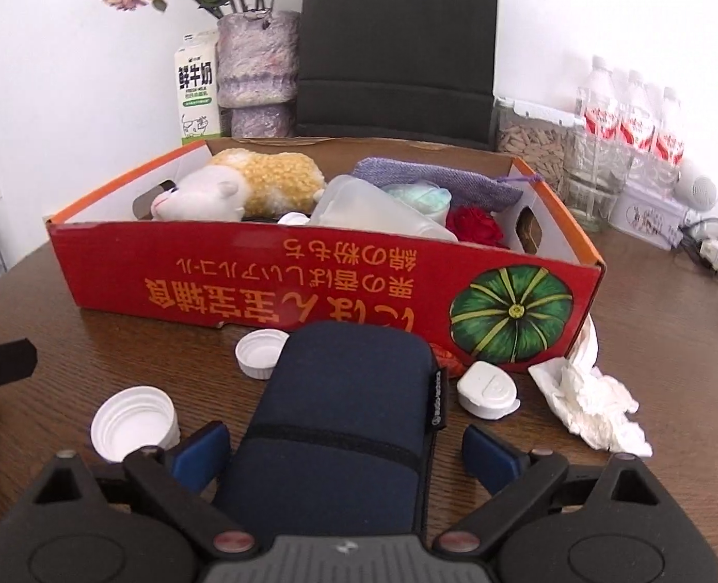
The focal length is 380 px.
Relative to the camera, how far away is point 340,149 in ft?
1.180

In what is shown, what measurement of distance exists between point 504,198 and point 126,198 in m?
0.303

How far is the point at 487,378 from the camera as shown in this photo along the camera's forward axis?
0.166 m

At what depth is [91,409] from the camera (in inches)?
6.13

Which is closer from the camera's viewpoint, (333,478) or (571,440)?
(333,478)

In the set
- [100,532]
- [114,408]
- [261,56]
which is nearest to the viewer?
[100,532]

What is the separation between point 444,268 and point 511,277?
3.0 centimetres

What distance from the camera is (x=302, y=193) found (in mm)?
284

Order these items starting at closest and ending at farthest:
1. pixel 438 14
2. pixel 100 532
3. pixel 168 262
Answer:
pixel 100 532 → pixel 168 262 → pixel 438 14

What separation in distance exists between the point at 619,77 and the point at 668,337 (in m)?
0.406

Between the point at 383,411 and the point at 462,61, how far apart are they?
428 mm

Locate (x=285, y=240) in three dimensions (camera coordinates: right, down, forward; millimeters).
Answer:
(-32, -23, 167)

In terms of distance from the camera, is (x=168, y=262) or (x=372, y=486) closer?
(x=372, y=486)

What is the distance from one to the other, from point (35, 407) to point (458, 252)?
0.236m

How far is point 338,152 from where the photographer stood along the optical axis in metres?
0.362

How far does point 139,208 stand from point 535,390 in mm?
312

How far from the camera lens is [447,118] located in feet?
1.414

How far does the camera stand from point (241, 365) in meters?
0.179

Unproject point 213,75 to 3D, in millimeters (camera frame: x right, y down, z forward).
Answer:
(-218, -343, 498)

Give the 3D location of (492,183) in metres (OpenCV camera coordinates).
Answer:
(0.102, -0.085, 0.275)

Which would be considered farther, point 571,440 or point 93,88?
point 93,88

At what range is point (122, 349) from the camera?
0.195 m

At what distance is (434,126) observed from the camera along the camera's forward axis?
17.40 inches
